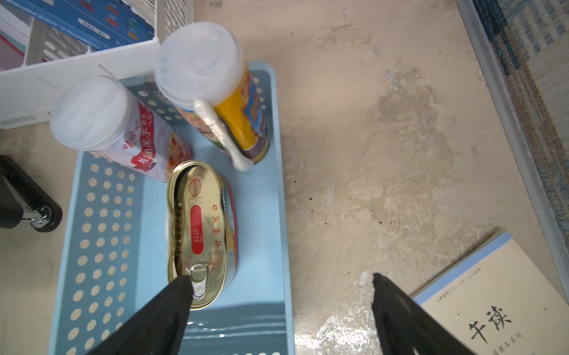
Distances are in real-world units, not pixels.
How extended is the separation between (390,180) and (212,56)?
0.240m

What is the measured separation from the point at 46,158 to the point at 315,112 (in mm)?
427

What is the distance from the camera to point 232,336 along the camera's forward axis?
9.26 inches

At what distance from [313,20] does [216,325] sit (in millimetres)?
431

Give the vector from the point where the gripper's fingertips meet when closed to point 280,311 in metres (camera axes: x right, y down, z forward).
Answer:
(-0.001, 0.100, 0.143)

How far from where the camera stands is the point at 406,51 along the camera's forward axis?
29.7 cm

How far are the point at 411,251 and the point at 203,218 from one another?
0.820 feet

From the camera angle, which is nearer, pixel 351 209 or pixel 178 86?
pixel 178 86

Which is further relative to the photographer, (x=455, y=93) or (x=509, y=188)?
(x=455, y=93)

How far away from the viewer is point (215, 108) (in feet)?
0.489

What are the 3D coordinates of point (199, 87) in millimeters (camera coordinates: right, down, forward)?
(-58, -58, 140)

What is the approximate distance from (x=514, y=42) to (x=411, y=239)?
331mm

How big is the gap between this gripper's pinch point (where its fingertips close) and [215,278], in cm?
14.6

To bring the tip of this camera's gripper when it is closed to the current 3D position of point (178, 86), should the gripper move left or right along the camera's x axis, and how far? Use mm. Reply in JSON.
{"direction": "left", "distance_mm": 73}

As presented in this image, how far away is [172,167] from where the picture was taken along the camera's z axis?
0.820ft

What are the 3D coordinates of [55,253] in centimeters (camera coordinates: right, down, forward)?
(-31.9, 10.2, 28.2)

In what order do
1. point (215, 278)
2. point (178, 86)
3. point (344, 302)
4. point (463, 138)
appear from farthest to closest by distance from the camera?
1. point (463, 138)
2. point (344, 302)
3. point (215, 278)
4. point (178, 86)

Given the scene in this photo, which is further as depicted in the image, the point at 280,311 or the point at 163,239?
the point at 163,239

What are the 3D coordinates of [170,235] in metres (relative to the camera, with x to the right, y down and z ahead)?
(-0.126, 0.063, 0.227)

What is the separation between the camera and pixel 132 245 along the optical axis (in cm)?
25.8

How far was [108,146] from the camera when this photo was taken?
0.176 m

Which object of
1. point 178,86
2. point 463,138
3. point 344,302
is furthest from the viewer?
point 463,138

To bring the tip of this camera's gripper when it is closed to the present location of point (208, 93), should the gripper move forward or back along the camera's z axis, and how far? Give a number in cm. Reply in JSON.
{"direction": "forward", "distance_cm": 4.4}

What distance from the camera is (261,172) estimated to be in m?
0.276

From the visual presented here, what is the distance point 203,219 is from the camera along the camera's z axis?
228 mm

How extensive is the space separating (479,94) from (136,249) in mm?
502

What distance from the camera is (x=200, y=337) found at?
23.8 cm
